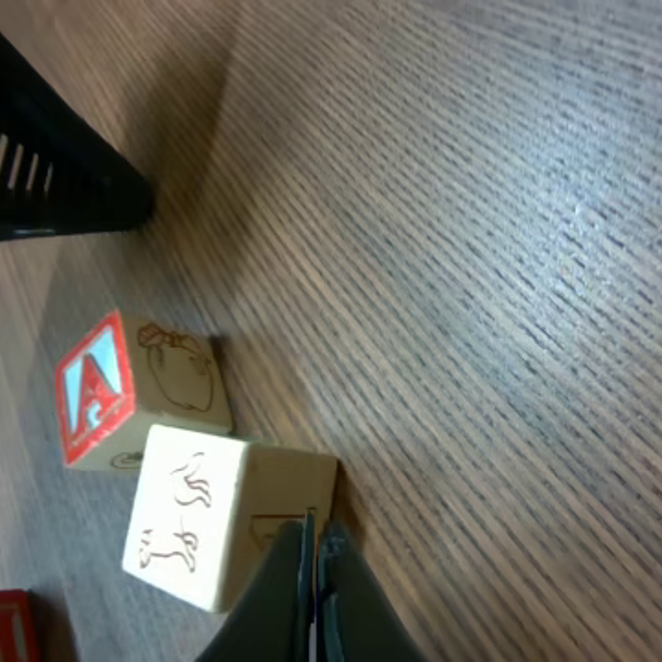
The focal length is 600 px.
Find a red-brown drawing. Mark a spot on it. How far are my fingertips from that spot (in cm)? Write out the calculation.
Where the fingertips would meet: at (313, 548), depth ≈ 9.5 cm
Red-brown drawing: at (179, 361), depth ≈ 14.9 cm
Forward = object depth - fingertip depth = 14.9 - 9.5 = 5.4 cm
Right of the fingertips ≈ -3.3 cm
Down from the fingertips ≈ -2.7 cm
Distance = sqrt(forward^2 + right^2 + down^2) = sqrt(5.4^2 + (-3.3)^2 + (-2.7)^2) = 6.9 cm
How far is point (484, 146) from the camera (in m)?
0.125
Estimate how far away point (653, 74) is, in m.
0.106
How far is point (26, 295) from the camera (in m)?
0.245
